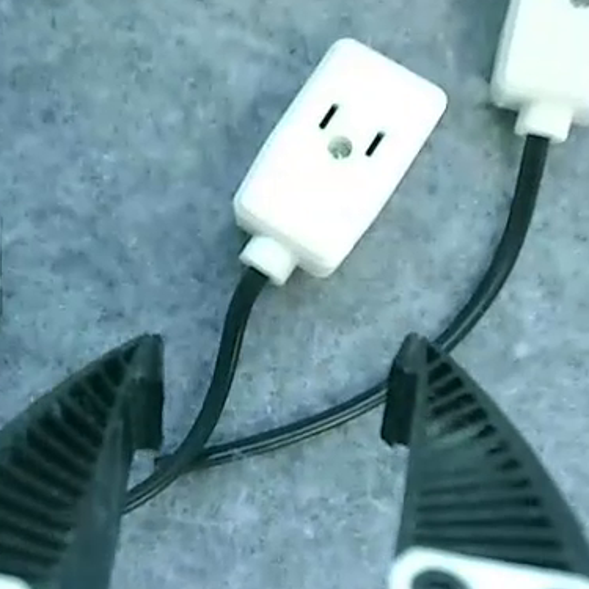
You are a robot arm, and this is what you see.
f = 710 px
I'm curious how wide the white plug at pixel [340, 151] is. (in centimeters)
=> 3.0
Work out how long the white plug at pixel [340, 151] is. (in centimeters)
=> 5.7
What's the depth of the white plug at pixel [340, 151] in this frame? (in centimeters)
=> 16.1
